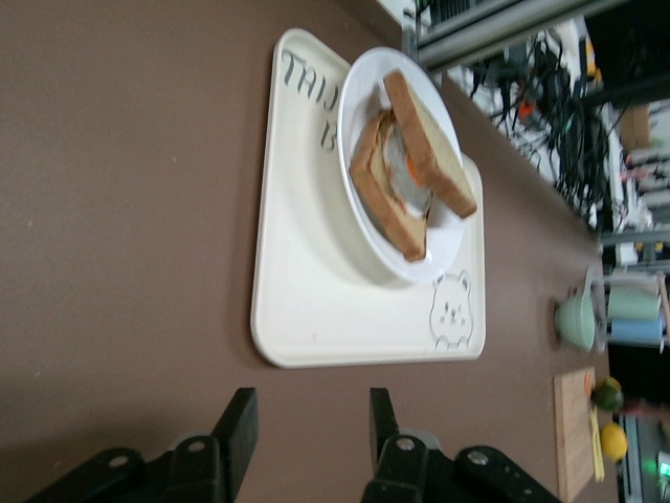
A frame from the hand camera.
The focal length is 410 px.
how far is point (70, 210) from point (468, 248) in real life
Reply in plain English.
About 18.3 inches apart.

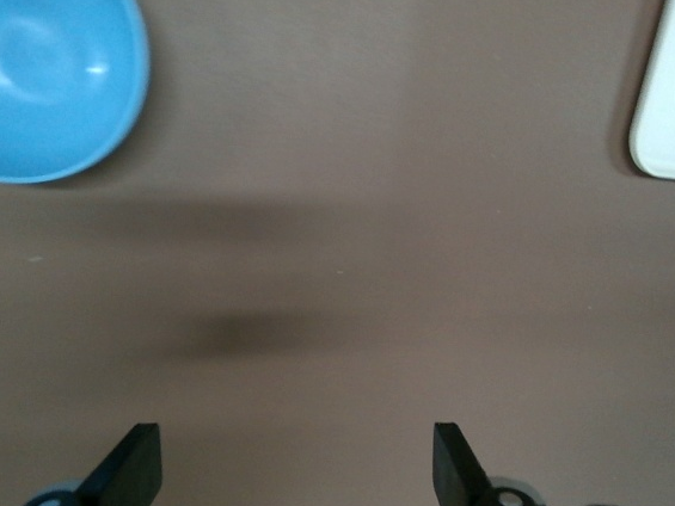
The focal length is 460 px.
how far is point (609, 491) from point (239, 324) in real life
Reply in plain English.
About 17.0 inches apart.

